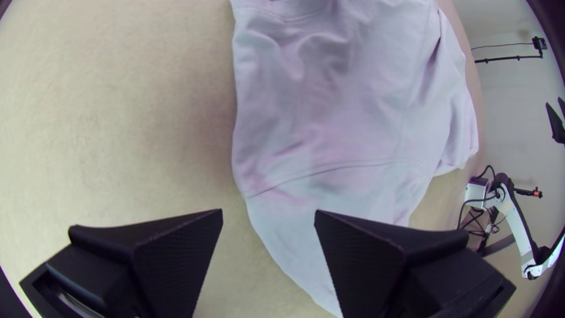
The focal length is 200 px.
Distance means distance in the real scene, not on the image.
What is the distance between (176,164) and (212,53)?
7.9 centimetres

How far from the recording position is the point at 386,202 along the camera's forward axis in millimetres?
178

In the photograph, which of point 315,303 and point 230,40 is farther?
point 315,303

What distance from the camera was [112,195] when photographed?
4.31 inches

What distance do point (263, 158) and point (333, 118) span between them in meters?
0.067

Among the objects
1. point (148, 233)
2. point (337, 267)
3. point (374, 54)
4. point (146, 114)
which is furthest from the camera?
point (374, 54)

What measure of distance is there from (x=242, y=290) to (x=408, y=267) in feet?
0.494

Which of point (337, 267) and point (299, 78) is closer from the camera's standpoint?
point (337, 267)

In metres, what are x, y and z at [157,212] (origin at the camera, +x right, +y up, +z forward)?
(-0.077, -0.035, 0.122)

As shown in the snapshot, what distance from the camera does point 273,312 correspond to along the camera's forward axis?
0.532ft

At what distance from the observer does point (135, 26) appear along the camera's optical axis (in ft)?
0.324

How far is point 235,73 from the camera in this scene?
0.128m

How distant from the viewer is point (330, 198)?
6.25 inches

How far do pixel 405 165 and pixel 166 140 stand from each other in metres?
0.220

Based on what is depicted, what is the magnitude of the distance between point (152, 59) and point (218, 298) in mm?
193

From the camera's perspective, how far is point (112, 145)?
0.107 m

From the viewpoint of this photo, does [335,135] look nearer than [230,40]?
No

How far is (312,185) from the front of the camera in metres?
0.153

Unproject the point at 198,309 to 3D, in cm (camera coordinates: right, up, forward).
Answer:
(-6.3, -13.2, 13.7)

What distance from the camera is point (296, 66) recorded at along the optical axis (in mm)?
142

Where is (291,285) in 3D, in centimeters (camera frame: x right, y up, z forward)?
(2.1, -11.6, 16.4)

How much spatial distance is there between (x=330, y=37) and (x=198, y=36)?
0.109 metres

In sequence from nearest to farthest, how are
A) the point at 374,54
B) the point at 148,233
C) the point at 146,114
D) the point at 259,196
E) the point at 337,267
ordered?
the point at 148,233, the point at 337,267, the point at 146,114, the point at 259,196, the point at 374,54
